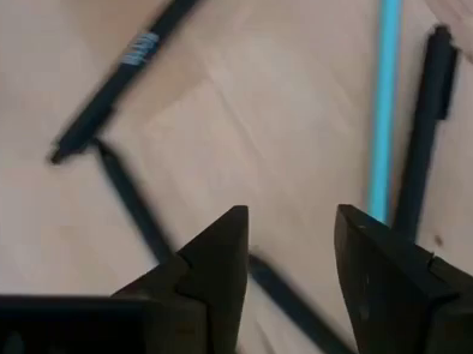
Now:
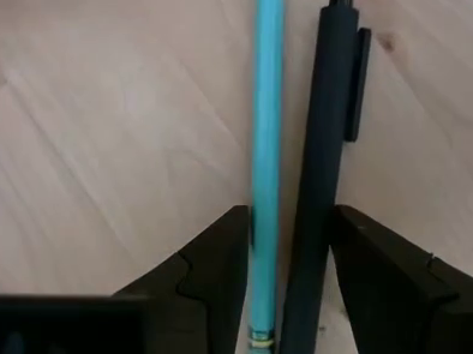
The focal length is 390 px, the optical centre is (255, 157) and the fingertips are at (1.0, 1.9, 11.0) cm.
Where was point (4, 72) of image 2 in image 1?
[207, 71]
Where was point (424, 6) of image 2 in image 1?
out of view
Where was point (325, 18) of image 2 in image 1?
[431, 40]
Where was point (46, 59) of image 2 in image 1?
[236, 64]
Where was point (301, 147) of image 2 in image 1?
[409, 126]
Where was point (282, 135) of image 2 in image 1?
[395, 118]
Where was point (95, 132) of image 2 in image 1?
[265, 111]
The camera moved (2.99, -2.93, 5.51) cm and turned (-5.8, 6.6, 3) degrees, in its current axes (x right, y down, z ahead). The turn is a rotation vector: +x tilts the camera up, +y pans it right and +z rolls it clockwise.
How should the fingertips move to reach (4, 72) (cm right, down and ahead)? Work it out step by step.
Match in image 1: (207, 71)
Lens distortion: small
Without the rotation = (207, 71) rotated by (5.8, -6.6, -3) degrees = (153, 30)
Shift in x = 153 − 4 = 149 px
Pixels from centre = 153 − 255 = -102 px
Depth = (focal length × move right − pixels from centre × move ahead) / shift = (390 × 2.99 − (-102) × 5.51) / 149 = (1166.1 − (-562.02)) / 149 = 1728.12 / 149 = 11.6 cm
Right of the camera ≈ -7.6 cm
Down from the camera ≈ -2.6 cm
Offset = (right, down, depth) − fingertips = (-7.6, -2.6, 11.6) − (1.0, 1.9, 11.0) = (-8.6, -4.5, 0.6) cm
Between the fingers? no
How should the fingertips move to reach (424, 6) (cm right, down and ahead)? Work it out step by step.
Match in image 1: out of view, so can't triangulate
Depth ≈ 9.8 cm
Right of the camera = (x − centre x) × depth / focal length = (424 − 255) × 9.8 / 390 = 4.2 cm
Down from the camera = (y − centre y) × depth / focal length = (6 − 157) × 9.8 / 390 = -3.8 cm
Offset = (right, down, depth) − fingertips = (4.2, -3.8, 9.8) − (1.0, 1.9, 11.0) = (3.2, -5.7, -1.2) cm
Between the fingers? no
